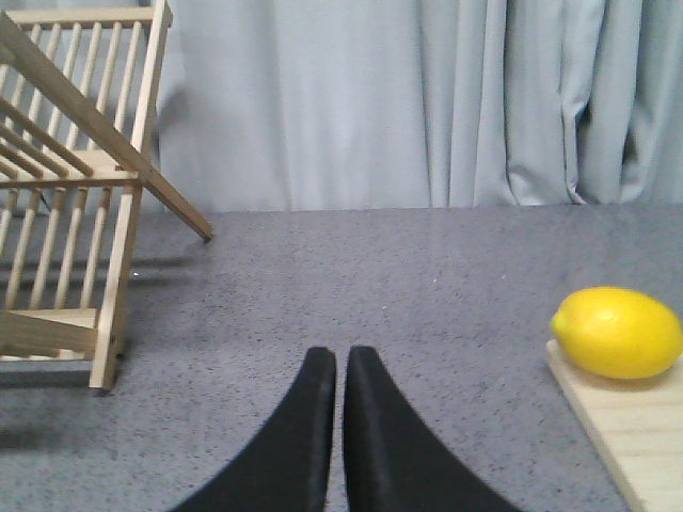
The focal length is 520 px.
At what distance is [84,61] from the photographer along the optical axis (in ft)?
1.95

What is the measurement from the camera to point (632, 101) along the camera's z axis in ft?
2.12

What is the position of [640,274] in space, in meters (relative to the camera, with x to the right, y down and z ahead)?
(0.308, 0.041, 0.548)

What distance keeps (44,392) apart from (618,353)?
43.0cm

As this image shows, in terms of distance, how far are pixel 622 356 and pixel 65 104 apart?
1.334 ft

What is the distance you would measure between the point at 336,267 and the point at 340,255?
0.094 ft

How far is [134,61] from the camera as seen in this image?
0.56m

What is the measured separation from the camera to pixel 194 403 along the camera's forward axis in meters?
0.41

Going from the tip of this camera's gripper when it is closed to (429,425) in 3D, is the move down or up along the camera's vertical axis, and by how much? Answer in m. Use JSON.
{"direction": "down", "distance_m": 0.102}

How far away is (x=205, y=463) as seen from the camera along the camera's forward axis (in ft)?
1.16

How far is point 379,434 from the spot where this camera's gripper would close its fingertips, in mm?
37

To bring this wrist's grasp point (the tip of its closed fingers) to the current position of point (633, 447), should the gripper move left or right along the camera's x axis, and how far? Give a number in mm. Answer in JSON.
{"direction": "right", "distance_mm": 179}

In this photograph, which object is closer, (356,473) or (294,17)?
(356,473)

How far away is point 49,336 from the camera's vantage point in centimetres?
36.3

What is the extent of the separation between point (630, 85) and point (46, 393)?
27.12 inches

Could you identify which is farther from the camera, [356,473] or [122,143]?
[122,143]

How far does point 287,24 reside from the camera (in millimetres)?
659

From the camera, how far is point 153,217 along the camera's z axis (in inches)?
29.30

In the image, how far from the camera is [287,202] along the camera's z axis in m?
0.75

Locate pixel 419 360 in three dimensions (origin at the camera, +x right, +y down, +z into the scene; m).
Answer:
(0.065, 0.105, 0.440)

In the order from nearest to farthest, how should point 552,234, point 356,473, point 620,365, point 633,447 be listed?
point 356,473 → point 633,447 → point 620,365 → point 552,234

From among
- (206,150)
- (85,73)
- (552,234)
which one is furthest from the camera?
(206,150)

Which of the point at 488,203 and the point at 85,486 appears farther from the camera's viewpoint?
the point at 488,203

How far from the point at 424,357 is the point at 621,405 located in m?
0.15

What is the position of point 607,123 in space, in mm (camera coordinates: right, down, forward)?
(330, -138, 659)

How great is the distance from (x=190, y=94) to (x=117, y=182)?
0.768ft

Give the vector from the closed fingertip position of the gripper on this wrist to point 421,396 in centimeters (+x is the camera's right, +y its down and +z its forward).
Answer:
(6.0, 9.0, 28.5)
